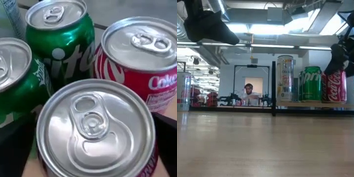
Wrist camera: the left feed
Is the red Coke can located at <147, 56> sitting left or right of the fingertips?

That's right.

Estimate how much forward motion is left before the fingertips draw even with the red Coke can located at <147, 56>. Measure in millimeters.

About 5 millimeters.

